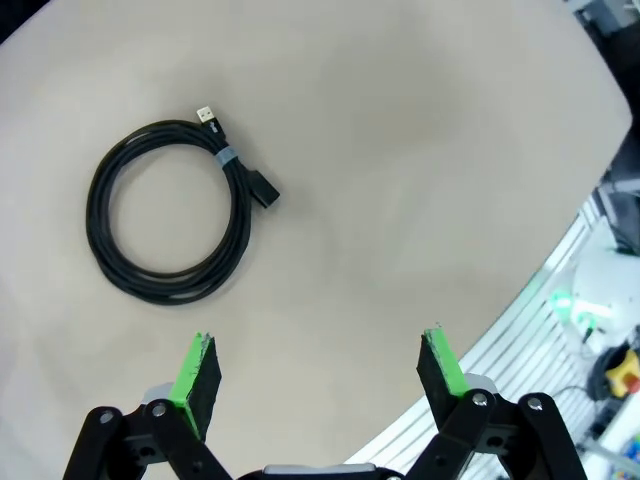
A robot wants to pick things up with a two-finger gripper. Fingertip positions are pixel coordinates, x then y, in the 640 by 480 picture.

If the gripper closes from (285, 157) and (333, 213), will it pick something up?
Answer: No

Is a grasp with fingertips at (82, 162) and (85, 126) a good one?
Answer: No

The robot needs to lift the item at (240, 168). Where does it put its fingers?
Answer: [[206, 213], [257, 277]]

